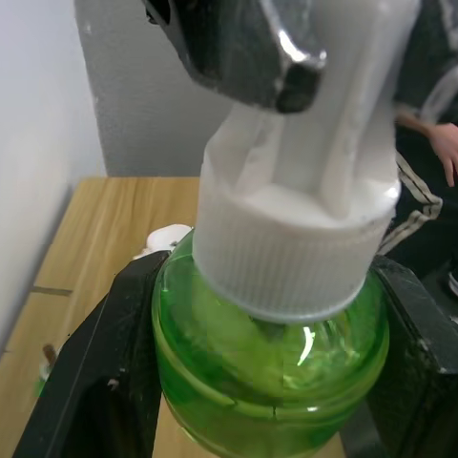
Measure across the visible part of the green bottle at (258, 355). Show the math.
Actual span ≈ 3.9 cm
Edges: (154, 333), (375, 381)
Span in pixels = √((375 − 154)² + (381 − 333)²) = 226 px
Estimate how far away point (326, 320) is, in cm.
6.0
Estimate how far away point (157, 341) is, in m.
0.064
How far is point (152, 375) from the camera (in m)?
0.065
